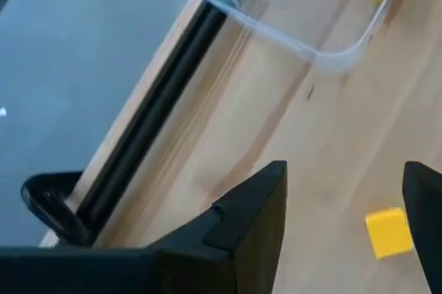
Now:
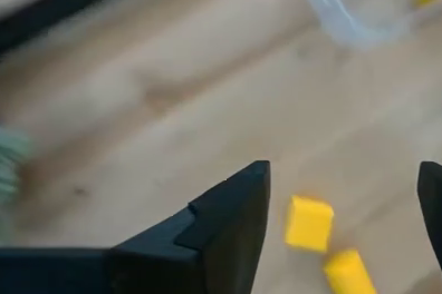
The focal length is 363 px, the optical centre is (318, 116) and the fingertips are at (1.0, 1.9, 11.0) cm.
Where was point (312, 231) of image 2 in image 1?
[393, 237]
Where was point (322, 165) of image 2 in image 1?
[375, 176]
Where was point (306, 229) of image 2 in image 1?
[386, 239]
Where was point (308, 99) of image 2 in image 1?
[335, 128]
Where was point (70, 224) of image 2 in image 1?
out of view
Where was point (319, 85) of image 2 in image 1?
[338, 112]
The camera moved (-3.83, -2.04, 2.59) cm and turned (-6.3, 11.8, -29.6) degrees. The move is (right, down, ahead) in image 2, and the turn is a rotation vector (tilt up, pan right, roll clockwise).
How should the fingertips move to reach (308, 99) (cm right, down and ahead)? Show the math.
Match in image 1: (335, 128)
Lens distortion: small
Without the rotation = (335, 128) rotated by (6.3, -11.8, 29.6) degrees = (265, 77)
Parallax in x = 265 - 308 = -43 px
Pixels from centre = 265 - 318 = -53 px
Depth = (focal length * move right - pixels from centre * move ahead) / parallax = (363 * (-3.83) - (-53) * 2.59) / (-43) = (-1390.29 - (-137.27)) / (-43) = -1253.02 / (-43) = 29.1 cm
Right of the camera = (x - centre x) * depth / focal length = (308 - 318) * 29.1 / 363 = -0.8 cm
Down from the camera = (y - centre y) * depth / focal length = (99 - 116) * 29.1 / 363 = -1.4 cm
Offset = (right, down, depth) - fingertips = (-0.8, -1.4, 29.1) - (1.0, 1.9, 11.0) = (-1.8, -3.3, 18.1) cm
Between the fingers? no
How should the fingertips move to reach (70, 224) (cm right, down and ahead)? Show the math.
Match in image 1: out of view, so can't triangulate
Depth by eye ≈ 26.5 cm
Right of the camera ≈ -18.3 cm
Down from the camera ≈ 8.0 cm
Offset = (right, down, depth) - fingertips = (-18.3, 8.0, 26.5) - (1.0, 1.9, 11.0) = (-19.3, 6.1, 15.5) cm
Between the fingers? no
